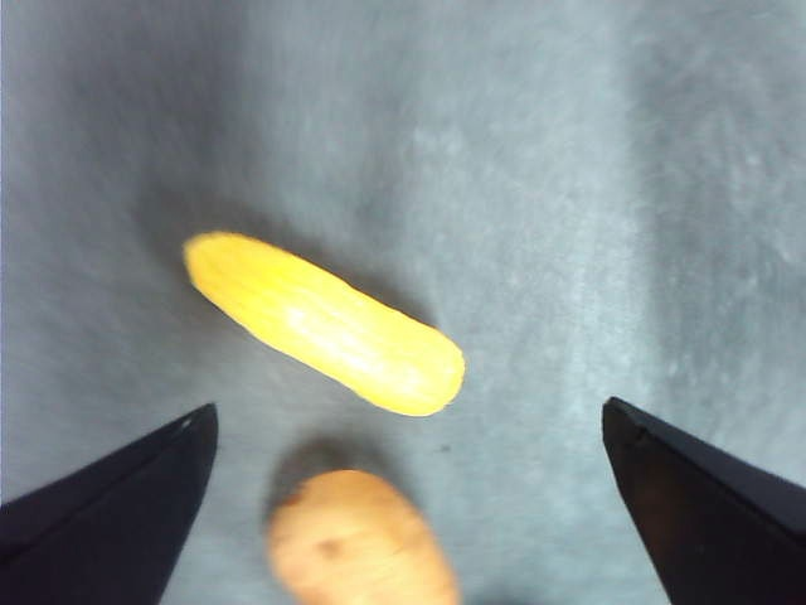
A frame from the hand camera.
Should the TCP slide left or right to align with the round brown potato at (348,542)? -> Left.
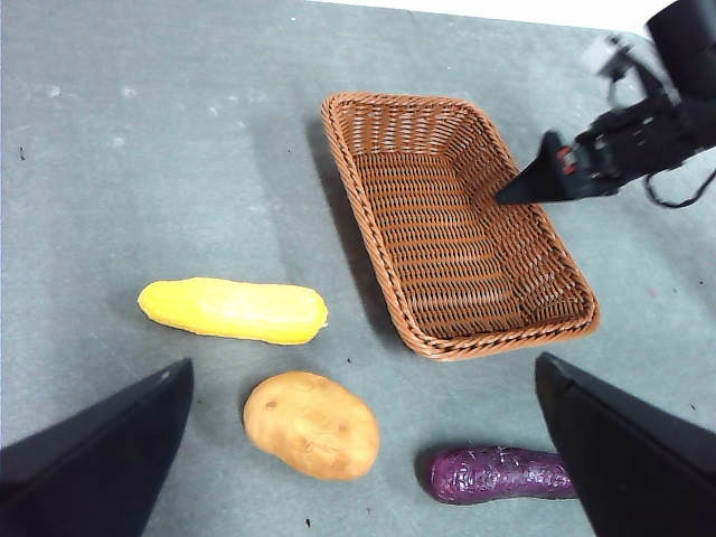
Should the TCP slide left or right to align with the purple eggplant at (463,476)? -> Right.
